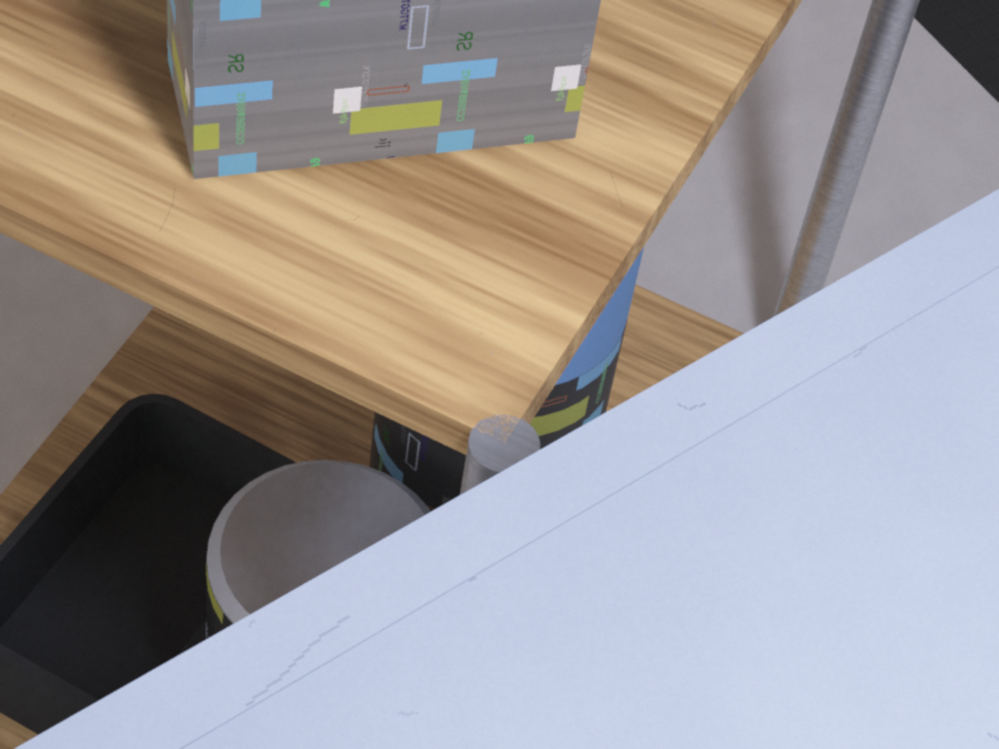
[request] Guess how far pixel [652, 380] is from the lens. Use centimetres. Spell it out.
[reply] Ninety centimetres.
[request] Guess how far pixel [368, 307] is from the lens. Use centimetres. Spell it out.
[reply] Fifty centimetres.
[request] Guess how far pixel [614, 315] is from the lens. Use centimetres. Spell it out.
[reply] Sixty-nine centimetres.
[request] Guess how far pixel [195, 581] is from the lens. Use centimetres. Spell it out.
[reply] Eighty-two centimetres.
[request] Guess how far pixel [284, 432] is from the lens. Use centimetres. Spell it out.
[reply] Eighty-seven centimetres.
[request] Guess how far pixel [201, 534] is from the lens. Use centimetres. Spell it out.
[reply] Eighty-three centimetres.
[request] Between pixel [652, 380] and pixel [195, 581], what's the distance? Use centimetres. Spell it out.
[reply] Twenty centimetres.
